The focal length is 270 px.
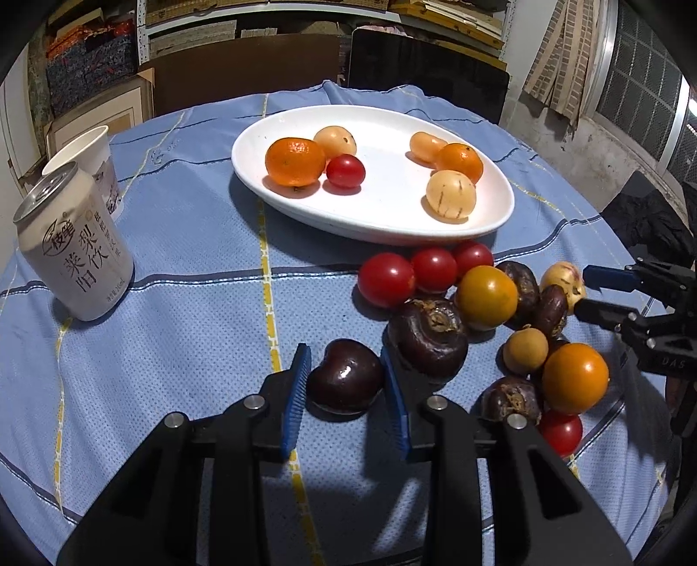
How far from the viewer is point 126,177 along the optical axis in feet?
0.71

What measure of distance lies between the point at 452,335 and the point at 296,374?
0.07 metres

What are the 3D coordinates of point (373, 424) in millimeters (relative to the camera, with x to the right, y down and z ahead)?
(14, 64, 112)

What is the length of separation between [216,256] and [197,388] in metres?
0.09

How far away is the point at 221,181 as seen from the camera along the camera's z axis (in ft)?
0.69

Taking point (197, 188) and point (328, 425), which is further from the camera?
point (197, 188)

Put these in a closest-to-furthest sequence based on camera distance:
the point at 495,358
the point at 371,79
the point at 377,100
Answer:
the point at 495,358 → the point at 377,100 → the point at 371,79

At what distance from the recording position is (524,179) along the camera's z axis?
284 millimetres

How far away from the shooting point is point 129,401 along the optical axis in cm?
9.7

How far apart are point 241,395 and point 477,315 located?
0.12m

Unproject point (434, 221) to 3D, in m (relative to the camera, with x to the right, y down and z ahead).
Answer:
(0.069, -0.051, 0.194)

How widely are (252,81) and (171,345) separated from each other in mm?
1195

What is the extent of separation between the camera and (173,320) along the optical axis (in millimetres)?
130

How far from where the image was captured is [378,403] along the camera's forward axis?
0.12 m

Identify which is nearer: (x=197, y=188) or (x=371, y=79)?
(x=197, y=188)

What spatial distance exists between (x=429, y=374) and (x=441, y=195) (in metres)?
0.13

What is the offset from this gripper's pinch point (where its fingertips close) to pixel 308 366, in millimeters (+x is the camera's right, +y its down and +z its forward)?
(-16, 1, -15)

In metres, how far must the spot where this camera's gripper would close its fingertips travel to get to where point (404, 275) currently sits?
0.05

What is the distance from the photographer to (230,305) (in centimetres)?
14.1

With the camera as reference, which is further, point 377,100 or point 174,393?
point 377,100

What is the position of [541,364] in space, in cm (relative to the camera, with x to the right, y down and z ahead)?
(10.9, 4.3, 11.4)

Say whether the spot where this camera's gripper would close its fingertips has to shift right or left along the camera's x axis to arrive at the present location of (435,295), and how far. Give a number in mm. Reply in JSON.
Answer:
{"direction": "right", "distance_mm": 55}

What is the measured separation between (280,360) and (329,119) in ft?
0.92

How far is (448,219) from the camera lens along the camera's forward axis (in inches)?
7.61

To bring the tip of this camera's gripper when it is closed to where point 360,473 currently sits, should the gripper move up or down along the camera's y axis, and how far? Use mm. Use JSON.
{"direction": "down", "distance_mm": 48}

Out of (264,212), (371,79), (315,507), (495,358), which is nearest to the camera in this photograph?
(315,507)

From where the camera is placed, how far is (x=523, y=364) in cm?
11.7
